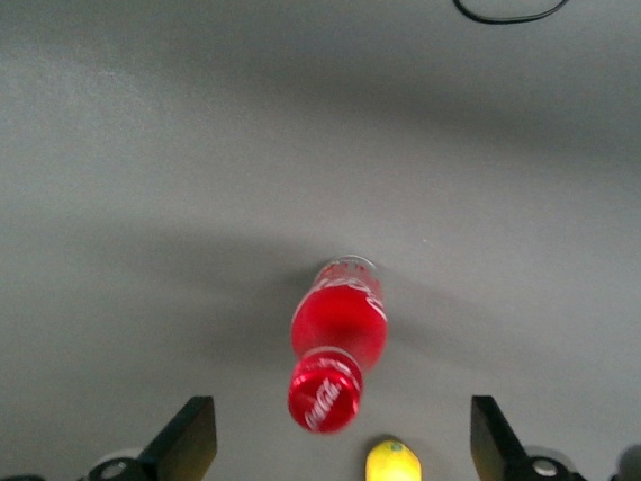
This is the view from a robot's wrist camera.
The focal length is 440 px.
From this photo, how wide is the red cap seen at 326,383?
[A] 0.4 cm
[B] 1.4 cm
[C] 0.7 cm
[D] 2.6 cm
[D] 2.6 cm
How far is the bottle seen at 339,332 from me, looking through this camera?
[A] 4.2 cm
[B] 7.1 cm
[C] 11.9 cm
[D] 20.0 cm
[D] 20.0 cm
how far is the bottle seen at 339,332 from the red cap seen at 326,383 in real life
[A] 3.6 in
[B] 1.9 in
[B] 1.9 in
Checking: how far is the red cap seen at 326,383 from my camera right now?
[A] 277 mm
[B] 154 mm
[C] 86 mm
[B] 154 mm
